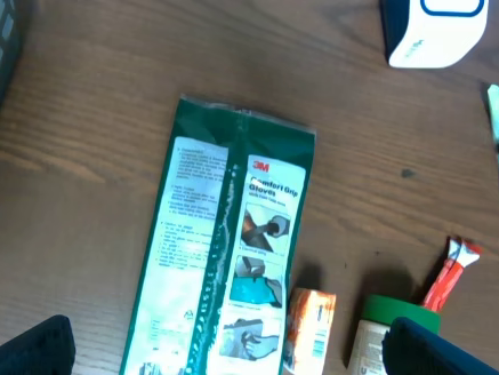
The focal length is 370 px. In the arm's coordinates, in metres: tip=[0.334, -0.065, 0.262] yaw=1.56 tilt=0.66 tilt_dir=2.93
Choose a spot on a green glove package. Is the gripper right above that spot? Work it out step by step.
Green glove package: pixel (202, 359)
Going straight down, the gripper lands at: (184, 294)
Offset right in the image: about 0.017 m
Offset up in the image: about -0.053 m
Image right, in the arm's axes = (cos(yaw), sin(yaw)) = (cos(1.56), sin(1.56)) = (0.011, 1.000)
Image up, in the arm's axes = (-sin(yaw), cos(yaw)) = (-1.000, 0.011)
Move = offset right * image right + offset up * image up = 0.017 * (0.011, 1.000) + (-0.053) * (-1.000, 0.011) = (0.053, 0.016) m
Target = tip + move = (0.334, -0.065) + (0.053, 0.016) = (0.387, -0.049) m
Length of the move = sqrt(0.053^2 + 0.016^2) = 0.055 m
Lined up (within 0.02 m)? 0.055 >= 0.02, so no
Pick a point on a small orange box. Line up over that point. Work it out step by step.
Small orange box: pixel (311, 302)
Going straight down, the gripper lands at: (184, 294)
Offset right in the image: about 0.109 m
Offset up in the image: about -0.006 m
Image right, in the arm's axes = (cos(yaw), sin(yaw)) = (cos(1.56), sin(1.56)) = (0.011, 1.000)
Image up, in the arm's axes = (-sin(yaw), cos(yaw)) = (-1.000, 0.011)
Move = offset right * image right + offset up * image up = 0.109 * (0.011, 1.000) + (-0.006) * (-1.000, 0.011) = (0.007, 0.109) m
Target = tip + move = (0.334, -0.065) + (0.007, 0.109) = (0.341, 0.044) m
Length of the move = sqrt(0.007^2 + 0.109^2) = 0.109 m
Lined up to begin with (within 0.02 m)? 0.109 >= 0.02, so no
